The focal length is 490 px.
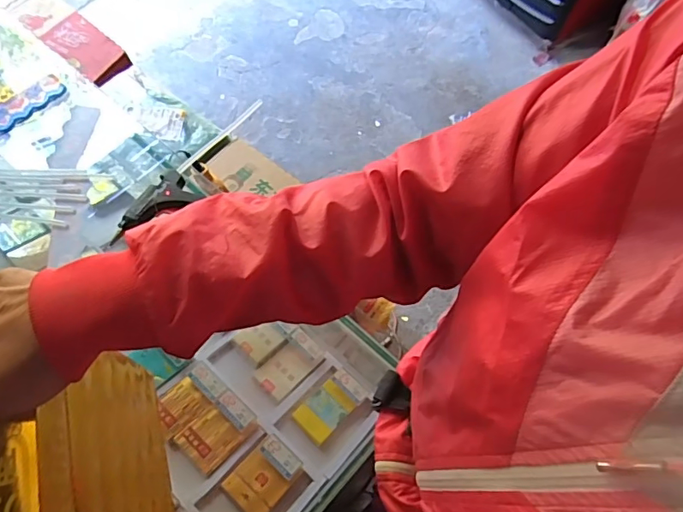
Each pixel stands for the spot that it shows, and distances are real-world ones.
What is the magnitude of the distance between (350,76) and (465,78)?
404 millimetres

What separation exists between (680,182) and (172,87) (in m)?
1.70

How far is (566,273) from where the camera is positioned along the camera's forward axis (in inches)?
9.14

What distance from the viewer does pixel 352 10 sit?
6.071ft

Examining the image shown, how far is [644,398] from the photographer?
7.85 inches

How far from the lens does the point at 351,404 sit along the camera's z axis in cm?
71.0

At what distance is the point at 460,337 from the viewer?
297mm

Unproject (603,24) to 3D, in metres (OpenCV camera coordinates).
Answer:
(0.933, -0.830, 1.848)

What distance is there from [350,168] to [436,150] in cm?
133.6

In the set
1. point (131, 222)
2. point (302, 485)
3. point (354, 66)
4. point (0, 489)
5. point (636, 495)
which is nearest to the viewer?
point (636, 495)

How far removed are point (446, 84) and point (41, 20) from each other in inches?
49.51

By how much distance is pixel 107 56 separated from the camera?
98.1 cm

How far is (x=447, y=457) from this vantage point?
294 millimetres

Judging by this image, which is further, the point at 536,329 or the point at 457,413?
the point at 457,413

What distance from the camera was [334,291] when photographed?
32.5 cm

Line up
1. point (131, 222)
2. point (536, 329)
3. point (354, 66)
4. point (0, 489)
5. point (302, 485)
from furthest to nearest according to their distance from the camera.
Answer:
point (354, 66), point (302, 485), point (131, 222), point (0, 489), point (536, 329)

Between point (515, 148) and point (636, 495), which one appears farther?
point (515, 148)

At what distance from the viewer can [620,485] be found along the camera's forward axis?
205mm

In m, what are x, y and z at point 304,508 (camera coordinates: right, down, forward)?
(-0.047, 0.315, 0.614)

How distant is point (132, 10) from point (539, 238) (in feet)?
6.65

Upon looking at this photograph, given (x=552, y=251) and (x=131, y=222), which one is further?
(x=131, y=222)

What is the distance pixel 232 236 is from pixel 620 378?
0.21 meters

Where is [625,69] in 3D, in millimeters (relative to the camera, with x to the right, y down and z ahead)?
(129, -85, 237)
